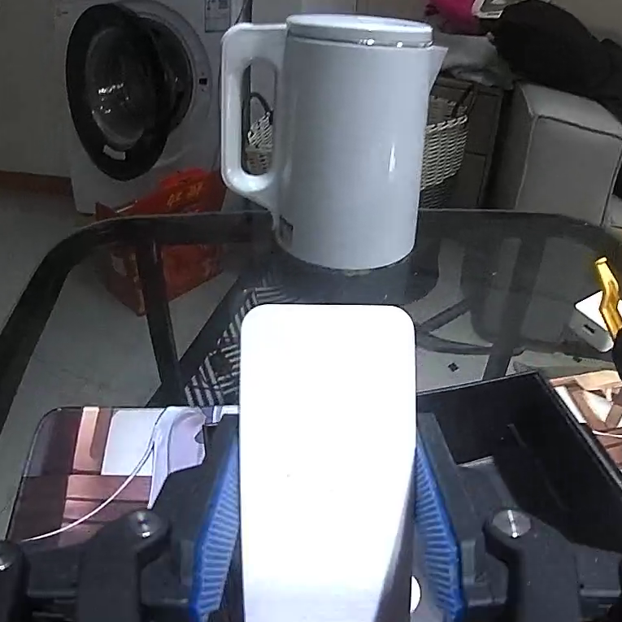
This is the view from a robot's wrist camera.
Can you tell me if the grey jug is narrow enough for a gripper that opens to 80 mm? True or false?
False.
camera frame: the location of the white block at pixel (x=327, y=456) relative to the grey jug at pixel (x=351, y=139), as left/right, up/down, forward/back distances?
Left 20 mm, down 166 mm, back 312 mm.
